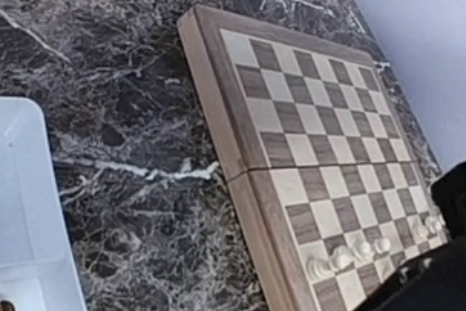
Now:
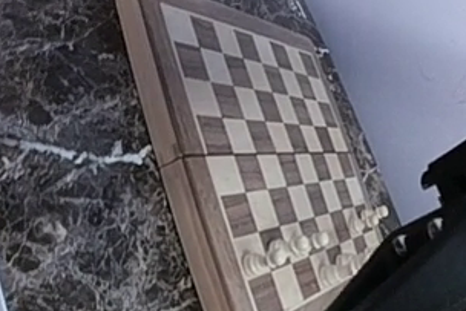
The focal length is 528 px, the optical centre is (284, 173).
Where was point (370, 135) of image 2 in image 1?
[434, 144]
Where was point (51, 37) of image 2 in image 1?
[119, 66]
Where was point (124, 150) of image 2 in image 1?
[193, 167]
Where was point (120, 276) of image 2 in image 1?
[191, 281]
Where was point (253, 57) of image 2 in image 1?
[313, 75]
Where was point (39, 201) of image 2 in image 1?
[114, 214]
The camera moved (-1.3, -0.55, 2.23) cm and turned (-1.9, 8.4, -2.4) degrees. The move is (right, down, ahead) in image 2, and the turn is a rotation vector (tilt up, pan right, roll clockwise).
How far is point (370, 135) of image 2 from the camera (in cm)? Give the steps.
Match in image 1: (434, 144)
Lens distortion: too large to triangulate
Depth ≈ 79.6 cm
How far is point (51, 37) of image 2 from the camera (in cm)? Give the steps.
Match in image 1: (119, 66)
Lens distortion: too large to triangulate
Depth ≈ 29.9 cm
